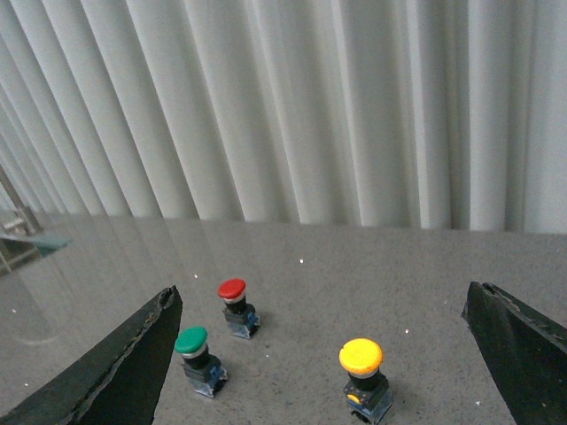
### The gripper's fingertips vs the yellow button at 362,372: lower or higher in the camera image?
In the camera image, the gripper's fingertips appear higher than the yellow button at 362,372.

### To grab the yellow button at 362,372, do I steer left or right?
right

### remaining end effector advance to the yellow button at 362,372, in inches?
Still 4.8 inches.

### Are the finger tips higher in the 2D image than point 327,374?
Yes.

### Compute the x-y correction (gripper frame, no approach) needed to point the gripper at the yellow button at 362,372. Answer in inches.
It's 2.4 inches to the right and 7.9 inches down in the gripper's frame.

